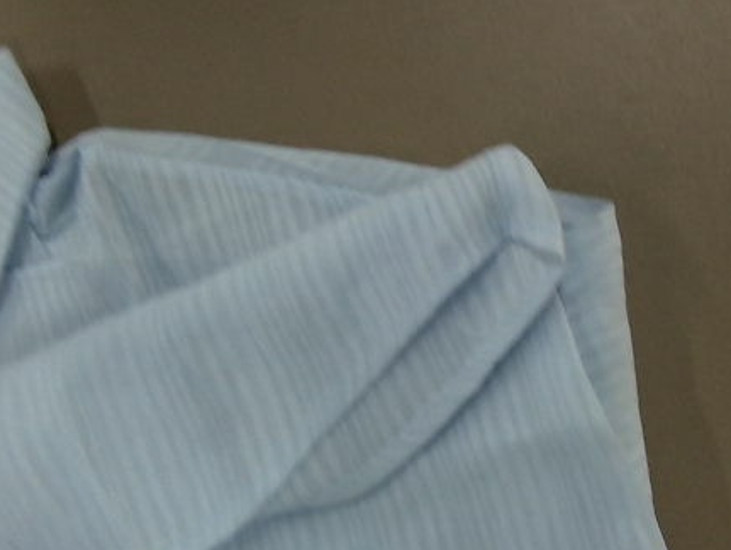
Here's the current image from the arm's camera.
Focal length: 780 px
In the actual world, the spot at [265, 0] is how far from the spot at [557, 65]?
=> Around 4.0 in
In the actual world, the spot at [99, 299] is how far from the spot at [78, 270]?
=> Around 0.5 in
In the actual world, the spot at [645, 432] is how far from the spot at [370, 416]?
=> Around 3.3 in
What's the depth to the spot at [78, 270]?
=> Around 10.9 in
